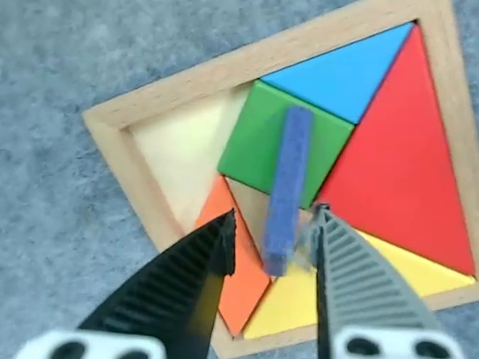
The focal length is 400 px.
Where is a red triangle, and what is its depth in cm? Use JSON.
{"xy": [389, 185], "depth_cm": 13.9}
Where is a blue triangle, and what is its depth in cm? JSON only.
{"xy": [338, 80], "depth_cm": 12.6}
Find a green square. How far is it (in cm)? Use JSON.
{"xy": [248, 159], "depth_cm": 13.7}
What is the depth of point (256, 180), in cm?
14.0
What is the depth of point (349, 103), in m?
0.129
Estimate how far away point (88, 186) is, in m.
0.156
